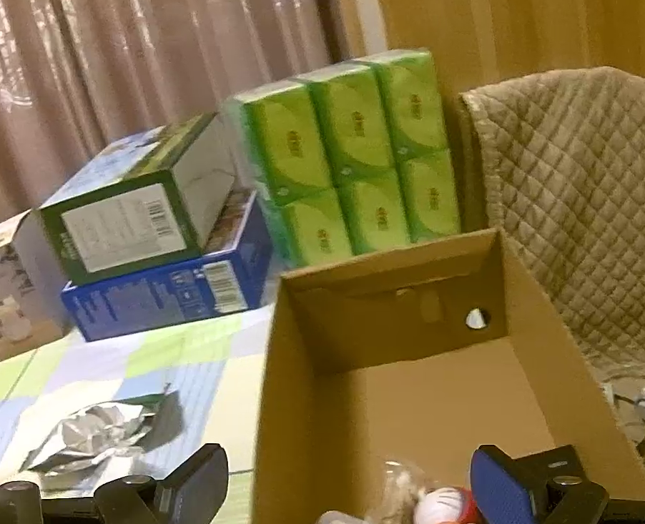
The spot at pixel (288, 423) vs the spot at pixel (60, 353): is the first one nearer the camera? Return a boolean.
true
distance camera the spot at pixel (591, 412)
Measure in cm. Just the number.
29.7
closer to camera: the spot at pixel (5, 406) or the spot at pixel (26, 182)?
spot at pixel (5, 406)
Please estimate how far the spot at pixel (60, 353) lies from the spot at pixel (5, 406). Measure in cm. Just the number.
12.0
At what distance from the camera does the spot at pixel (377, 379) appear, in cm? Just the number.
52.5
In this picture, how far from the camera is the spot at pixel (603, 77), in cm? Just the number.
68.0
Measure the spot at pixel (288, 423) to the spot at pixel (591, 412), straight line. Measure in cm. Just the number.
22.4
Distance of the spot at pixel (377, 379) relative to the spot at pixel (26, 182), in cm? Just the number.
165.0
